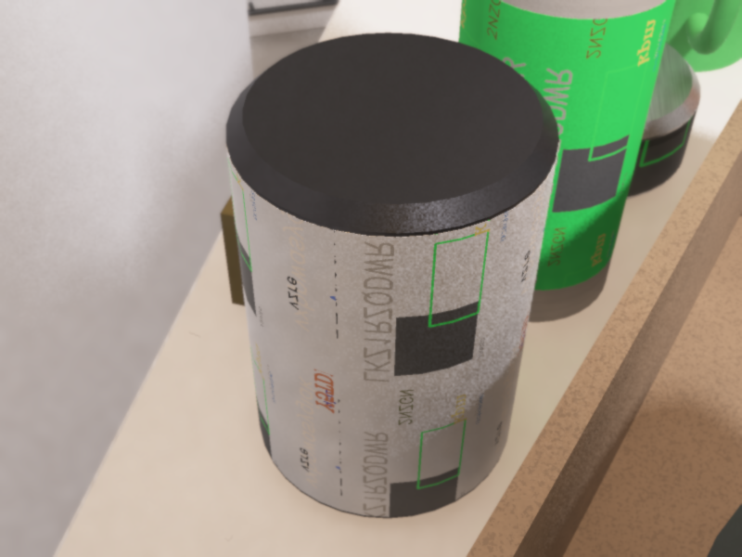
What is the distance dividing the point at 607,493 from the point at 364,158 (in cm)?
12.7

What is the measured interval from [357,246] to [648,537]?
0.126 meters

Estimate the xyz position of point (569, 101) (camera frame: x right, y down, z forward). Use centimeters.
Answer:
(5.3, -4.7, 25.7)

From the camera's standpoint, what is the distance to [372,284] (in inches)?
7.80

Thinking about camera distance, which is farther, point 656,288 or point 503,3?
point 503,3

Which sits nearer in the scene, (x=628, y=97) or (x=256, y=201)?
(x=256, y=201)

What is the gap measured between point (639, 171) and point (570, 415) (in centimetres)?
17.7

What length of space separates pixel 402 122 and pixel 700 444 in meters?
0.140

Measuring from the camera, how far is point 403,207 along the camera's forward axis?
188 mm

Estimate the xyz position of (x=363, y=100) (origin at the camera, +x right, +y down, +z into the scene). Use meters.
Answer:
(-0.002, -0.040, 0.214)

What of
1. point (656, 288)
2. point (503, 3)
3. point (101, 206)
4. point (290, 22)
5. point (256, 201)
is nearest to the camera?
point (256, 201)

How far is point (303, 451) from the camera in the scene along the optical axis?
250 millimetres

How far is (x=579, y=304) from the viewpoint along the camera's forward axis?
0.317 m

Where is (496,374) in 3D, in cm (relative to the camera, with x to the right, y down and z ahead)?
(3.1, 2.3, 23.4)

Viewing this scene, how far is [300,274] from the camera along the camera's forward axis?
0.668 ft

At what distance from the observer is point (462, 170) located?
196 mm

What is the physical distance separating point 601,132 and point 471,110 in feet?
0.226

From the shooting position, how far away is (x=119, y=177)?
0.733 m

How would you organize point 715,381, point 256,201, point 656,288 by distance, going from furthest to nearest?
point 715,381 → point 656,288 → point 256,201

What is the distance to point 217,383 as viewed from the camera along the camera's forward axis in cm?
29.7

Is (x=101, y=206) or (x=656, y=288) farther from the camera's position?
(x=101, y=206)

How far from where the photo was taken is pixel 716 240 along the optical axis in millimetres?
302

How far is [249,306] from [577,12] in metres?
0.109
